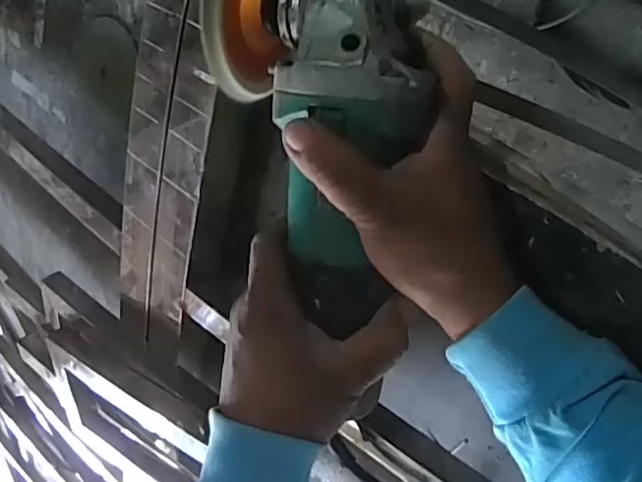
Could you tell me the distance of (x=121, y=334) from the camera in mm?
528

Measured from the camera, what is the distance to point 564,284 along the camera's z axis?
325mm

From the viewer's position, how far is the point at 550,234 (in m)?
0.321

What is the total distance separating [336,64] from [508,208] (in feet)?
0.431

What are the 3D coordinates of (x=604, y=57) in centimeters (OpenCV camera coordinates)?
(42.9, -29.0, 83.0)

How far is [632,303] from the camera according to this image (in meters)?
0.302

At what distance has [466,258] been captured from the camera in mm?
282

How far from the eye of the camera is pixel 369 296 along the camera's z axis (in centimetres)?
31.3

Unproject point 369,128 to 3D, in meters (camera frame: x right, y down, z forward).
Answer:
(0.022, -0.052, 0.277)

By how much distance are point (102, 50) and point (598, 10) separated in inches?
28.41

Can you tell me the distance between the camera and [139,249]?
0.463 meters

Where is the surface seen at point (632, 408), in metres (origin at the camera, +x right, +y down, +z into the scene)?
(0.161, 0.086, 0.276)

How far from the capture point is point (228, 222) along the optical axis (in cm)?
44.2

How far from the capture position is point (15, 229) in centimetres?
70.4
